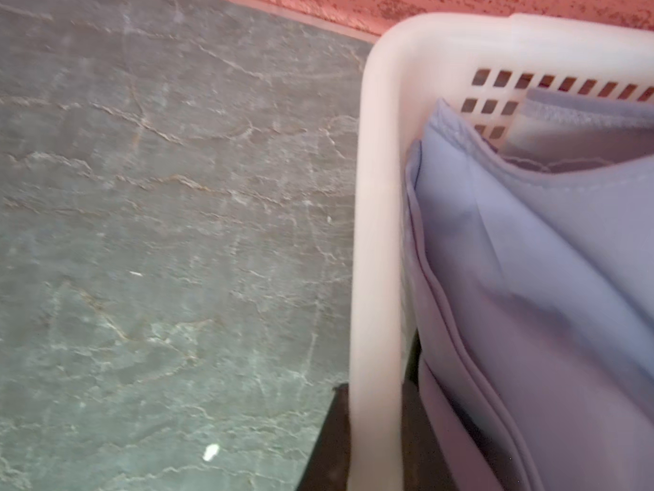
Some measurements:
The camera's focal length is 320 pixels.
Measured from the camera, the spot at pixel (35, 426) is 18.1cm away.
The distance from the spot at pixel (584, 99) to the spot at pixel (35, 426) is 29.0cm.
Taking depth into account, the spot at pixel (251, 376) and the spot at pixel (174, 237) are 9.0cm apart.
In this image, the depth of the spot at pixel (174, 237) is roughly 20.7cm.
